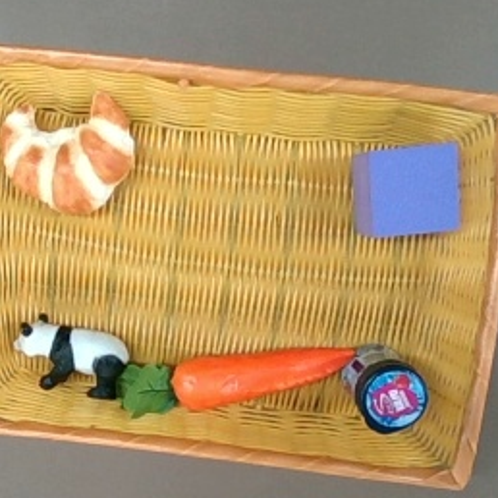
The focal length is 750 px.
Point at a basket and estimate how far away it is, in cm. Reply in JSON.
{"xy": [222, 249], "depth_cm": 60.0}
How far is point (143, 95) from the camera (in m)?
0.557
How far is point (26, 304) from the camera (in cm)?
61.7
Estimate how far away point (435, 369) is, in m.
0.583
